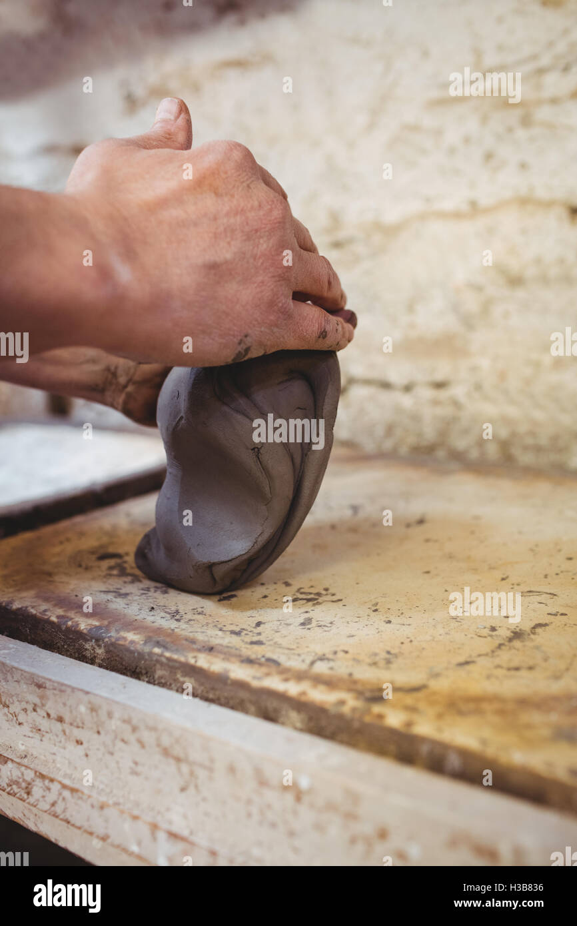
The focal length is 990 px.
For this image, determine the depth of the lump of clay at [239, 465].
Somewhere near 42.7 centimeters.
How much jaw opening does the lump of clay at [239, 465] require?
Somewhere near 7.4 centimeters.
